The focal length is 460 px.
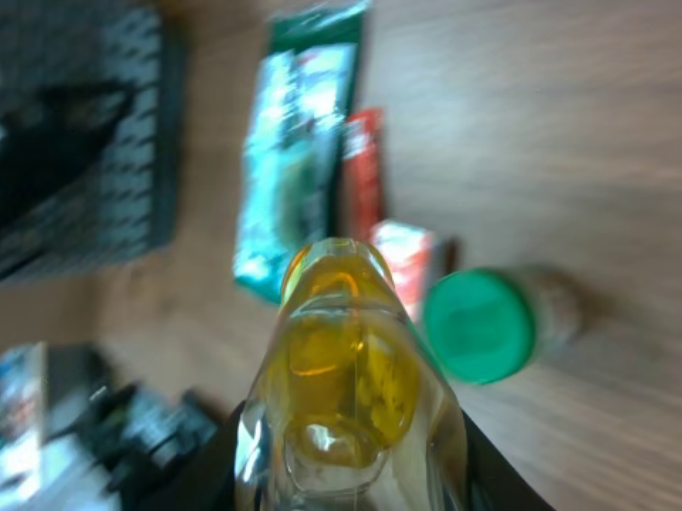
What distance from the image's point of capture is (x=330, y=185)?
17.01 inches

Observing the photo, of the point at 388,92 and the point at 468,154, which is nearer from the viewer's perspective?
the point at 468,154

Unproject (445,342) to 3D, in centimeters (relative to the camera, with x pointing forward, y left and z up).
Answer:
(26.9, -6.2, -5.1)

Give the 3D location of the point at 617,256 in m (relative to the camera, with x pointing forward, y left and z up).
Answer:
(0.276, -0.170, 0.000)

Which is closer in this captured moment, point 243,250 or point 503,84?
point 503,84

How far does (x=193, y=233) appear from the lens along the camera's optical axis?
645 millimetres

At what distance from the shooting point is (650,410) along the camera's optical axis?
268 mm

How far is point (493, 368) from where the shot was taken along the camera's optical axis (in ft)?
0.816

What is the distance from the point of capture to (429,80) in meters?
0.363

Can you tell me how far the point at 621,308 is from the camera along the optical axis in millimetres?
276

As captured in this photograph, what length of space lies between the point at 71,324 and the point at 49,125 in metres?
0.681

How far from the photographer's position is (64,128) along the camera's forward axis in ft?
1.165

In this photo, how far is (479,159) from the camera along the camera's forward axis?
0.337m

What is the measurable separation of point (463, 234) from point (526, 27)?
0.149m

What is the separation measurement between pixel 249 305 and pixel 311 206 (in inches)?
7.08

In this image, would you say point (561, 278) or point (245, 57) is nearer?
point (561, 278)

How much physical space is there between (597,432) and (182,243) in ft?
1.845
